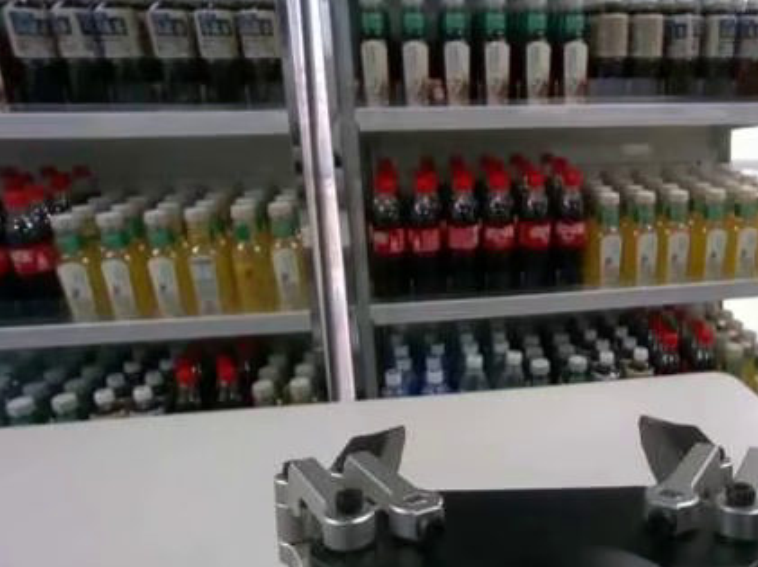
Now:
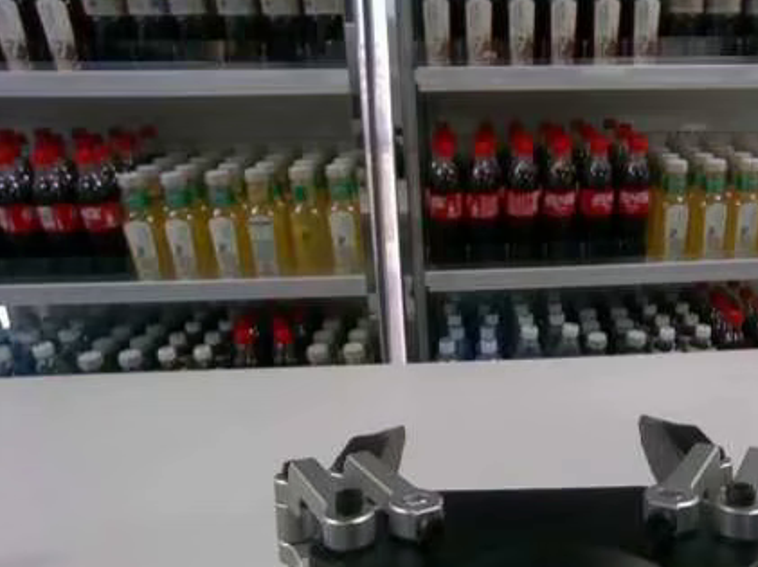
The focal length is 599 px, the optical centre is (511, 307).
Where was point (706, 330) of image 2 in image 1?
[644, 353]
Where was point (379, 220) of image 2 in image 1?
[321, 258]
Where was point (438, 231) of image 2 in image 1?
[381, 265]
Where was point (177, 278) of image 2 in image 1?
[114, 319]
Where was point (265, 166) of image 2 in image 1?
[206, 205]
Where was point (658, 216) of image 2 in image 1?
[593, 246]
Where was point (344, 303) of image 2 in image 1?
[289, 339]
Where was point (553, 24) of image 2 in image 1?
[488, 67]
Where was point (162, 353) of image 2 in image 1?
[100, 396]
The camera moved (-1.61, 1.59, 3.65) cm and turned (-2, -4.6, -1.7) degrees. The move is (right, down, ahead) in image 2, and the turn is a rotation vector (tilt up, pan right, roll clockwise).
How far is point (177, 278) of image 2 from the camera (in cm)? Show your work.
In image 1: (114, 319)
Lens distortion: small
Without the rotation = (114, 319) rotated by (2, 4.6, 1.7) degrees = (180, 287)
Shift in y = 287 - 278 = 9 px, too small to triangulate
Estimated depth ≈ 109.5 cm
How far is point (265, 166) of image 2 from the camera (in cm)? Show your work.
In image 1: (206, 205)
Lens distortion: small
Without the rotation = (206, 205) rotated by (2, 4.6, 1.7) degrees = (266, 179)
Shift in y = 179 - 166 = 13 px
Pixels from centre = 179 - 307 = -128 px
Depth = (focal length * move down - pixels from centre * move ahead) / shift = (599 * 1.59 - (-128) * 3.65) / 13 = (952.41 - (-467.2)) / 13 = 1419.61 / 13 = 109.2 cm
